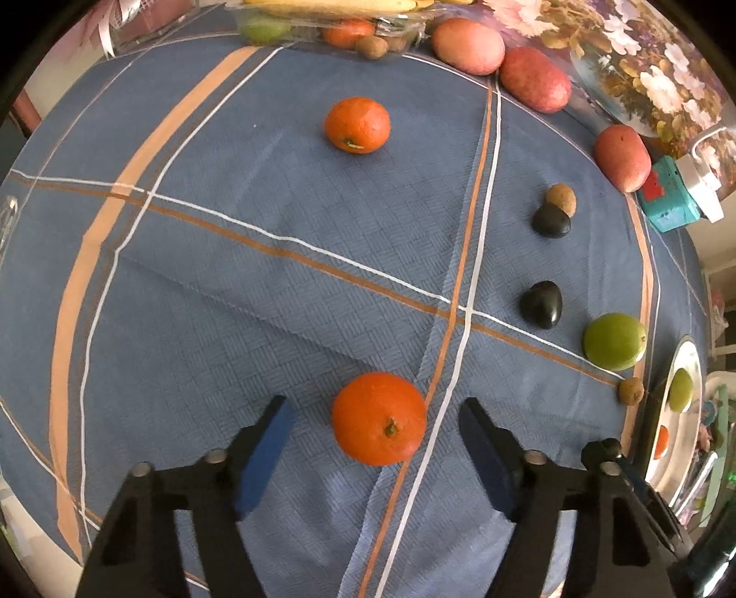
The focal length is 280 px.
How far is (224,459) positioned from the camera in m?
0.068

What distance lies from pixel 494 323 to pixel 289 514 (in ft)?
0.486

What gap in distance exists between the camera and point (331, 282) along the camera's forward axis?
5.23 inches

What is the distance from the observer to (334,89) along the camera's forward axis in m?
0.151

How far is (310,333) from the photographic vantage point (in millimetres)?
128

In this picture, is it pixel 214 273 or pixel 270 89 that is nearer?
pixel 214 273

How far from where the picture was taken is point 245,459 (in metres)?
0.069

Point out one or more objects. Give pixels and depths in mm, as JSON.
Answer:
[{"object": "table", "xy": [230, 285], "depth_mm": 123}, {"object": "orange", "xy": [378, 417], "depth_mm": 100}]

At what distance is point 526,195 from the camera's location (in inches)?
6.52

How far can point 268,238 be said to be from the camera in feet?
0.427

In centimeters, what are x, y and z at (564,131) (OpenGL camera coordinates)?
(20.7, 20.6, -19.8)

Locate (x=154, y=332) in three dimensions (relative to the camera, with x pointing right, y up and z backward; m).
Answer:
(-0.110, -0.005, -0.112)

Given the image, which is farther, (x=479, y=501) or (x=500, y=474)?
(x=479, y=501)

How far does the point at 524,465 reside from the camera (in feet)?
0.219

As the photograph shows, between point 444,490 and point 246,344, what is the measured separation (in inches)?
4.91

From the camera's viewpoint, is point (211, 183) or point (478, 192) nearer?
point (211, 183)

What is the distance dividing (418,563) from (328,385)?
0.121 metres

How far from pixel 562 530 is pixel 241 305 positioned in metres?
0.272
